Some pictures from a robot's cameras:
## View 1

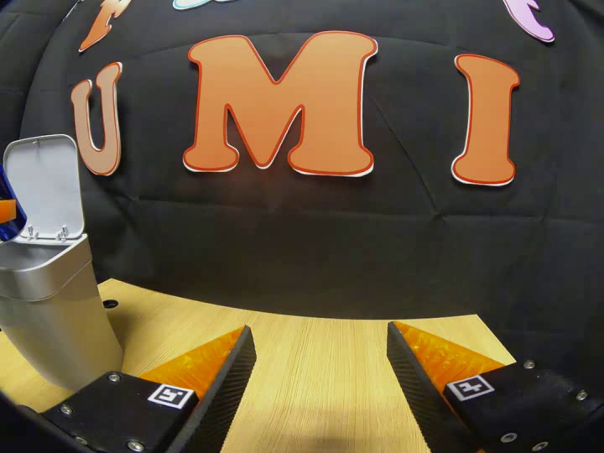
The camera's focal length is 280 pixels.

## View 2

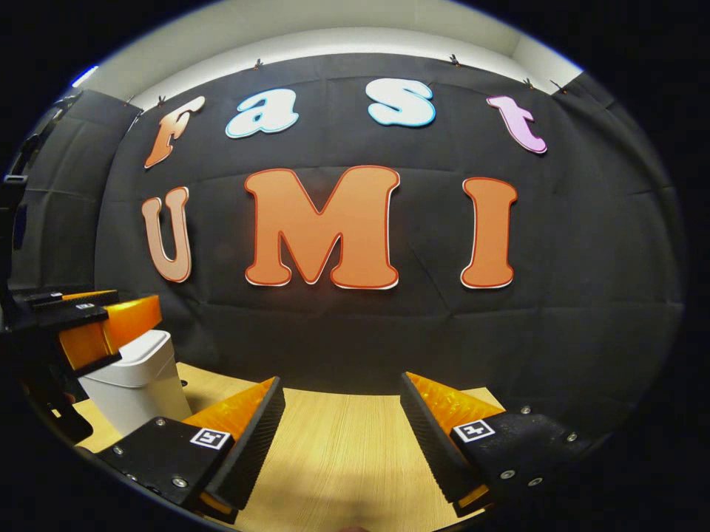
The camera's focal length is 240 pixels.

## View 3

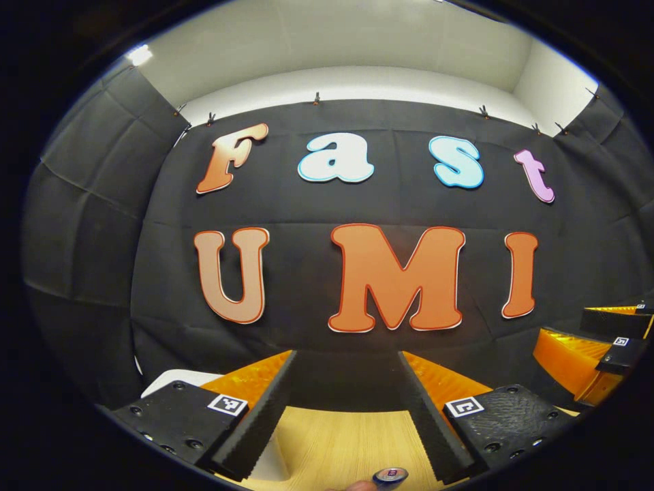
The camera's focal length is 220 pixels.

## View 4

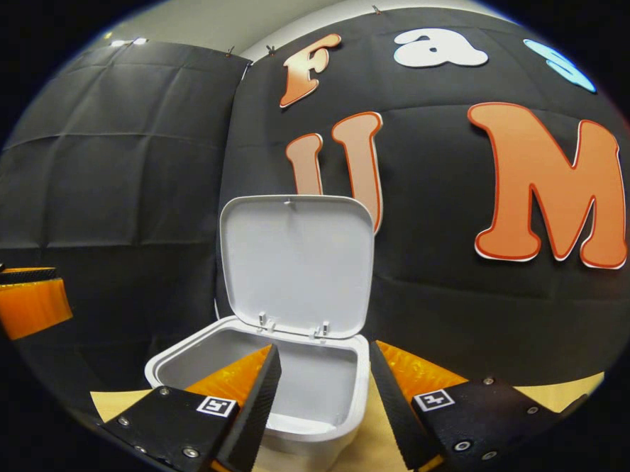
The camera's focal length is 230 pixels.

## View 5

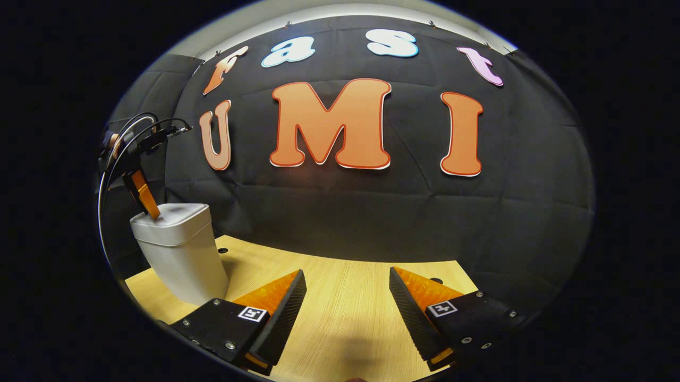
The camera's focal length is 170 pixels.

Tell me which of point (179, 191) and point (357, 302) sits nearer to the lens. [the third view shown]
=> Closer: point (357, 302)
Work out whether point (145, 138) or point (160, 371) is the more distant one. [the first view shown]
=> Point (145, 138) sits farther back.
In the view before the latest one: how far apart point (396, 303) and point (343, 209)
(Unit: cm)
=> Somewhere around 29.2 centimeters.
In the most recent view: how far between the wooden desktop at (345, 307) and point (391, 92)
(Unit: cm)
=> It comes to 65.7 centimeters.
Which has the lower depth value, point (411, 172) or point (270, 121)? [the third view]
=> Looks like point (411, 172).
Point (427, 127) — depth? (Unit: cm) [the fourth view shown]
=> About 32.3 centimeters.
